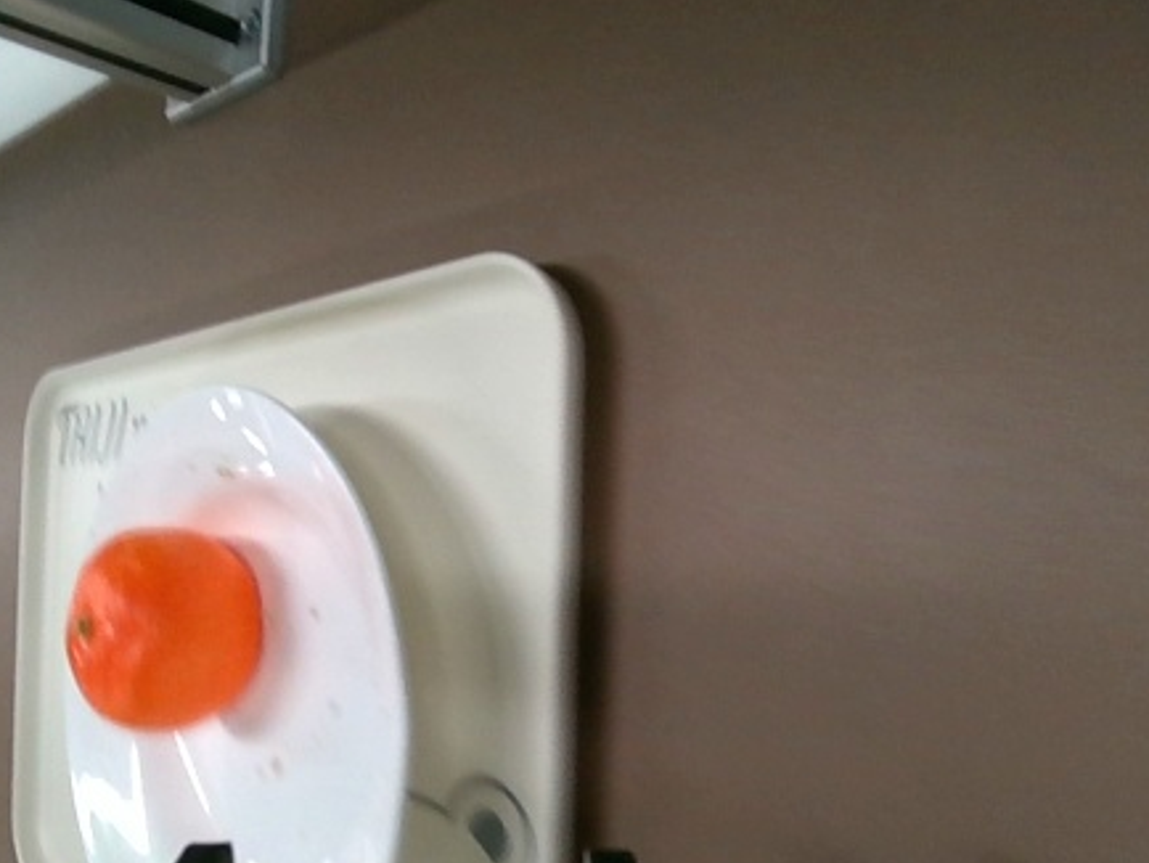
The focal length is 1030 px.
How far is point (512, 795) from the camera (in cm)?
29.6
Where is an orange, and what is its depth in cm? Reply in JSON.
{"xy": [165, 615], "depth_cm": 35.1}
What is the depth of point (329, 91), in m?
0.377
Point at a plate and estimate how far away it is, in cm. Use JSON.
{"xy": [289, 776], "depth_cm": 36.9}
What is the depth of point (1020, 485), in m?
0.205
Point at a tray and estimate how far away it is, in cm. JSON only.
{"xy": [435, 379], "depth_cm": 32.5}
